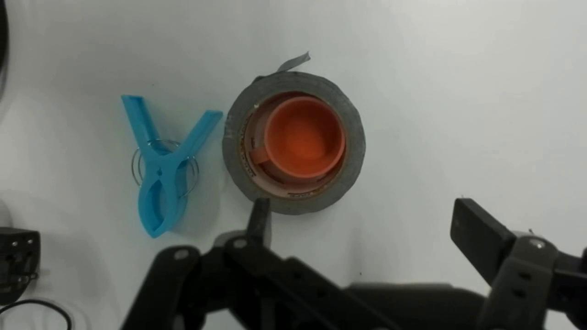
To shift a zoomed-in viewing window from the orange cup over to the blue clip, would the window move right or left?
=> left
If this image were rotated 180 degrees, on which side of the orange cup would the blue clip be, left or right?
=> right
